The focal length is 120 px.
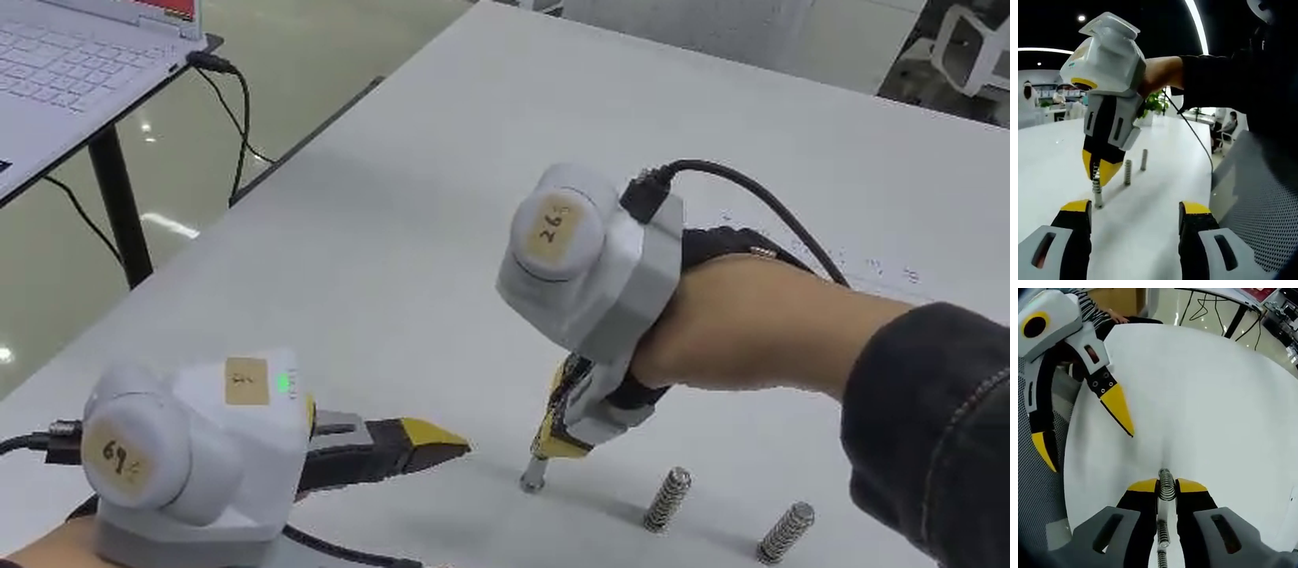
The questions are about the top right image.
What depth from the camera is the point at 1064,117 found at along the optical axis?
7.480 ft

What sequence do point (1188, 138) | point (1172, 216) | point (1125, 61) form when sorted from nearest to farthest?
1. point (1125, 61)
2. point (1172, 216)
3. point (1188, 138)

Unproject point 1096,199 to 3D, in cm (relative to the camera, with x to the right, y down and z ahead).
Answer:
(-9.6, 9.7, 16.5)

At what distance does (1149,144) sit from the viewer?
553 millimetres

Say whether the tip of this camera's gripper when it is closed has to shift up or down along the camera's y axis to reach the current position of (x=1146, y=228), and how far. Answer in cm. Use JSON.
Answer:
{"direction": "down", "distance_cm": 7.3}

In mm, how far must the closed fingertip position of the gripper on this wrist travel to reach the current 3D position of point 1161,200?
128

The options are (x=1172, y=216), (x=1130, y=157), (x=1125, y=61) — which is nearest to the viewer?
(x=1125, y=61)

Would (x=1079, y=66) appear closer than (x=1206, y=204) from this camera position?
Yes

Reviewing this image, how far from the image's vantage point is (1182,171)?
35.4 centimetres

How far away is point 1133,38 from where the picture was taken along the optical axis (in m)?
0.084

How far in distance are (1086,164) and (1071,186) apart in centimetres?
11.3

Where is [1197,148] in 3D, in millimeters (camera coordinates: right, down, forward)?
(201, 38, 604)

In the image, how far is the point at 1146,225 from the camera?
159 mm

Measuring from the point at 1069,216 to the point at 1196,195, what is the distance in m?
0.256

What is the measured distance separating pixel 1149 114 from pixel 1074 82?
87.6 centimetres

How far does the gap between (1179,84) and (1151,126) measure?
837 mm

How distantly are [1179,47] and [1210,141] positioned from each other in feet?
10.810

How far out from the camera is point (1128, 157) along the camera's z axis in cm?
39.4

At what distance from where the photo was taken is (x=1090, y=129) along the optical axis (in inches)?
5.88

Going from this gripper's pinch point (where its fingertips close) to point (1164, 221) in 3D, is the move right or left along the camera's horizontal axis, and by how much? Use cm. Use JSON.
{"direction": "right", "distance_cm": 3.0}

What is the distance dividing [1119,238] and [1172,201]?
12.8 cm

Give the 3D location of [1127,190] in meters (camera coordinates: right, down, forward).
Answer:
(-0.062, 0.105, 0.236)

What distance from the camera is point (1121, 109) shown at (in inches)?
5.25

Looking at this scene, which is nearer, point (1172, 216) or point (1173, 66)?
point (1173, 66)

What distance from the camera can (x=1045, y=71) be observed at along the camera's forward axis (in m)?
2.448

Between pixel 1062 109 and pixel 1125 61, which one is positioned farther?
pixel 1062 109

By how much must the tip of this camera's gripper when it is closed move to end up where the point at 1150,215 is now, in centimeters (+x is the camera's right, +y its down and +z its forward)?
(0.6, 6.6, 7.0)
